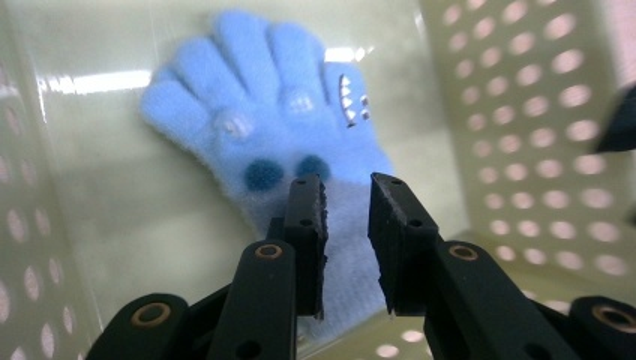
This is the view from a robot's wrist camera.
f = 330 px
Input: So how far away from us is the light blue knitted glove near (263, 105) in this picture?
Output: 128 millimetres
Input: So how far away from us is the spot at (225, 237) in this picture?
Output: 142 millimetres
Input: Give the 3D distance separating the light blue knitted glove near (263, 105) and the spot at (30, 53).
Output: 84 millimetres
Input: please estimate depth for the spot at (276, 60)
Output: 138 millimetres
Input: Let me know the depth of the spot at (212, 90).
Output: 124 millimetres
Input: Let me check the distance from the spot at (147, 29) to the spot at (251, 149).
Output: 68 millimetres
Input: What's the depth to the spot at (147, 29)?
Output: 133 millimetres
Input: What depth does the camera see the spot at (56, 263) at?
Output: 109 millimetres
